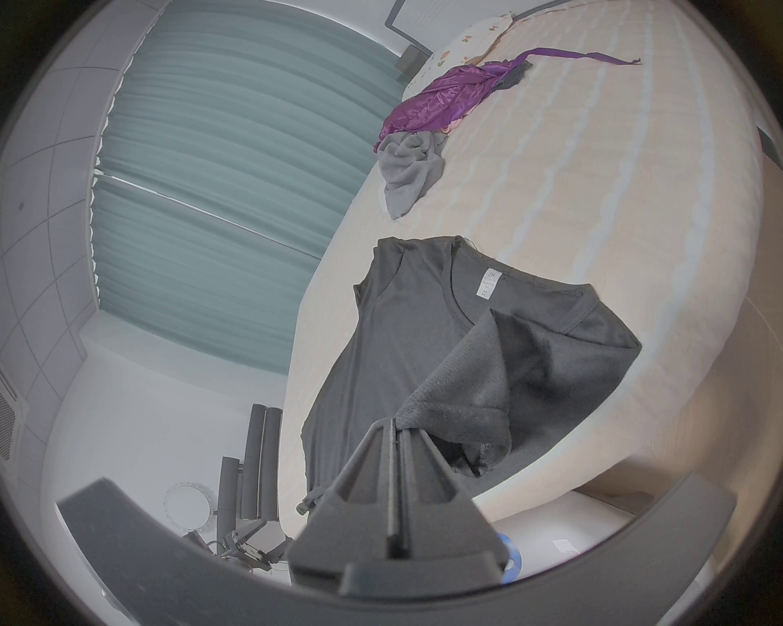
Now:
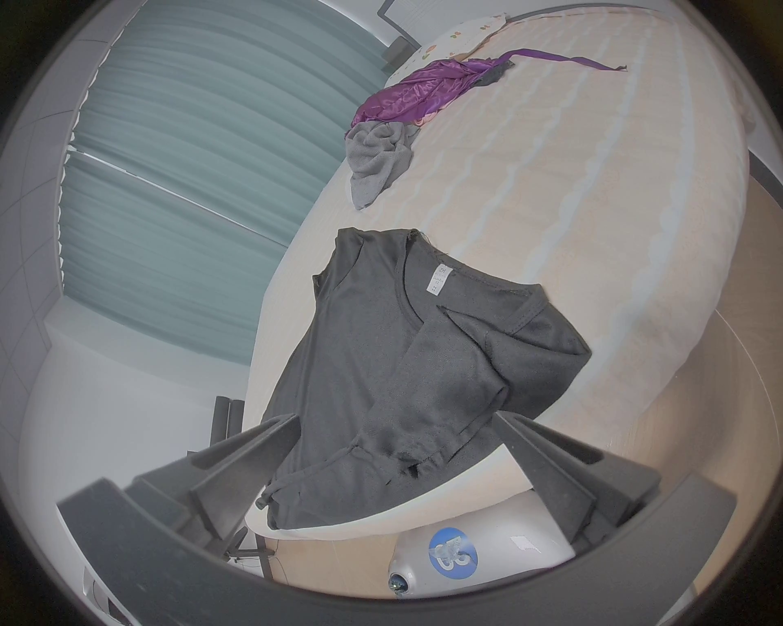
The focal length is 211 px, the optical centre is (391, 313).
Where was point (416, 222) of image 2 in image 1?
[459, 229]
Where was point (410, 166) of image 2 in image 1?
[444, 173]
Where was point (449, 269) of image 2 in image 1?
[499, 273]
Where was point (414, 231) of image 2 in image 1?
[458, 238]
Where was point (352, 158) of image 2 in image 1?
[385, 169]
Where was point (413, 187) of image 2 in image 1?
[450, 194]
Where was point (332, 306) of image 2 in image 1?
[376, 314]
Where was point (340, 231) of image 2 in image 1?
[380, 241]
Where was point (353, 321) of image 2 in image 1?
[401, 328]
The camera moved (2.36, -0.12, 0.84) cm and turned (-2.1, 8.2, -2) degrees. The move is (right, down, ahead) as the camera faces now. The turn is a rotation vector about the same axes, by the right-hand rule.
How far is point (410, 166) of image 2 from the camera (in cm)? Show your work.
In image 1: (444, 173)
Lens distortion: too large to triangulate
Depth by eye ≈ 35.2 cm
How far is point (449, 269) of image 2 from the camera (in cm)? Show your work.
In image 1: (499, 273)
Lens distortion: too large to triangulate
Depth by eye ≈ 20.2 cm
